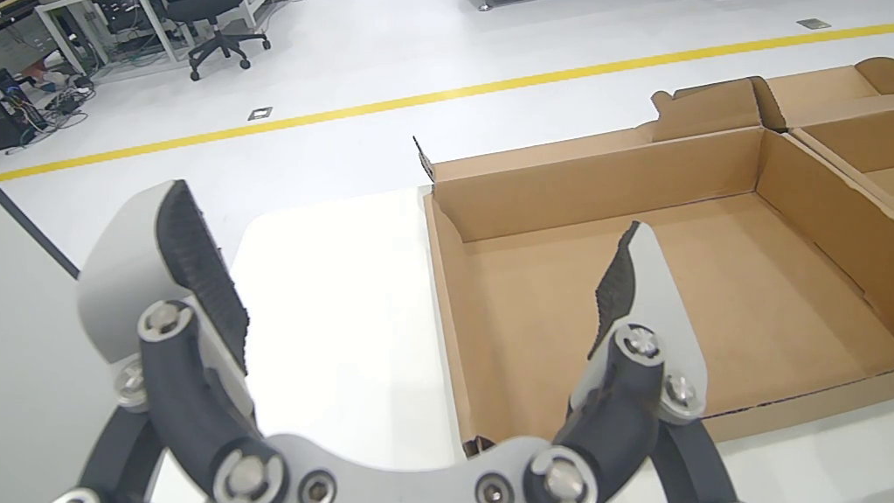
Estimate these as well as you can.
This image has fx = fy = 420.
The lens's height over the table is 12.1 in.
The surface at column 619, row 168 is 1.6 in above the table.
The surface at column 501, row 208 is 1.0 in above the table.
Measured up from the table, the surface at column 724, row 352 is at 0.0 in.
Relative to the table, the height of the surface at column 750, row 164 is 0.9 in.
